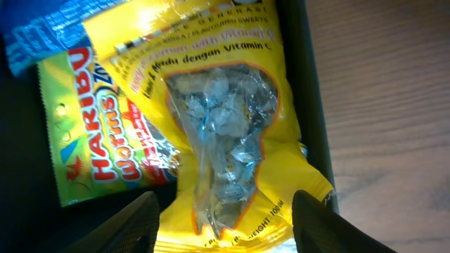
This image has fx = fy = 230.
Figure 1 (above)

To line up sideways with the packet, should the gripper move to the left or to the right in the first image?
left
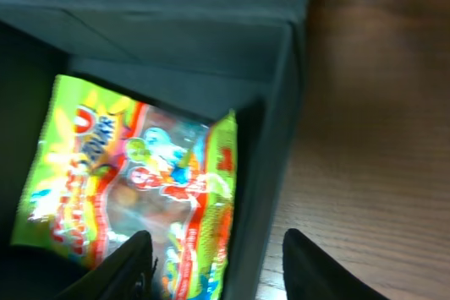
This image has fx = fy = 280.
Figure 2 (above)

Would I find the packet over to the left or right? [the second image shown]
left
